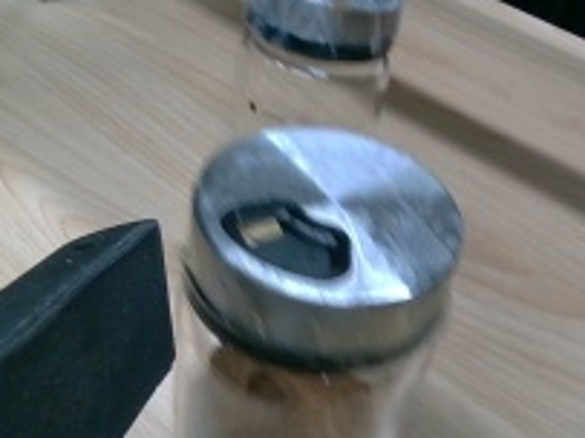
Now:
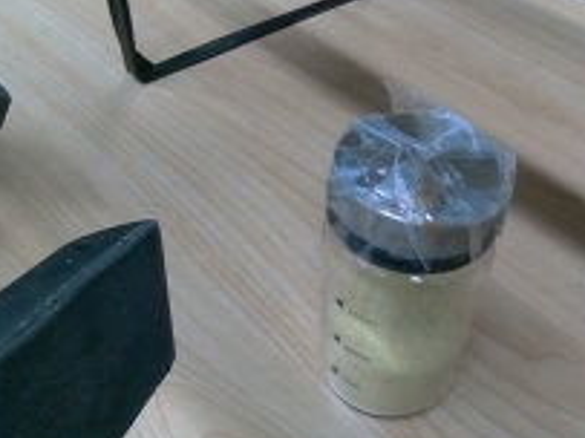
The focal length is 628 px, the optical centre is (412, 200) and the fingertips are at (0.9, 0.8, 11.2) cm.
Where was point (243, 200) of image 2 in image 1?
[147, 92]
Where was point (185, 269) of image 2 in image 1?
[89, 135]
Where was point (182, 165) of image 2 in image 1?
[85, 62]
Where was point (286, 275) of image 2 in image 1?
[191, 146]
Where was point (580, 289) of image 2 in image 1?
[462, 173]
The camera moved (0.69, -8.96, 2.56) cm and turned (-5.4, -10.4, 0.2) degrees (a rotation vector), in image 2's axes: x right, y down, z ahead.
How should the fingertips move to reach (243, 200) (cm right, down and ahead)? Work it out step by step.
In image 1: (147, 92)
Lens distortion: small
With the camera's turn undone = (147, 92) rotated by (5.4, 10.4, -0.2) degrees = (269, 39)
Shift in y = 39 - 200 = -161 px
Pixels from centre = 39 - 200 = -161 px
Depth = (focal length · move down - pixels from centre · move ahead) / shift = (628 · (-8.96) - (-161) · 2.56) / (-161) = (-5626.88 - (-412.16)) / (-161) = -5214.72 / (-161) = 32.4 cm
Right of the camera = (x - centre x) · depth / focal length = (243 - 412) · 32.4 / 628 = -8.7 cm
Down from the camera = (y - centre y) · depth / focal length = (200 - 200) · 32.4 / 628 = 0.0 cm
From the fingertips = (right, down, depth) - fingertips = (-8.7, 0.0, 32.4) - (0.9, 0.8, 11.2) = (-9.6, -0.8, 21.2) cm
Would the fingertips close on that exact spot? no
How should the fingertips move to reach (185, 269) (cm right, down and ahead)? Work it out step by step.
In image 1: (89, 135)
Lens distortion: small
With the camera's turn undone = (89, 135) rotated by (5.4, 10.4, -0.2) degrees = (219, 82)
Shift in y = 82 - 269 = -187 px
Pixels from centre = 82 - 200 = -118 px
Depth = (focal length · move down - pixels from centre · move ahead) / shift = (628 · (-8.96) - (-118) · 2.56) / (-187) = (-5626.88 - (-302.08)) / (-187) = -5324.8 / (-187) = 28.5 cm
Right of the camera = (x - centre x) · depth / focal length = (185 - 412) · 28.5 / 628 = -10.3 cm
Down from the camera = (y - centre y) · depth / focal length = (269 - 200) · 28.5 / 628 = 3.1 cm
From the fingertips = (right, down, depth) - fingertips = (-10.3, 3.1, 28.5) - (0.9, 0.8, 11.2) = (-11.2, 2.3, 17.3) cm
Would the fingertips close on that exact spot? no
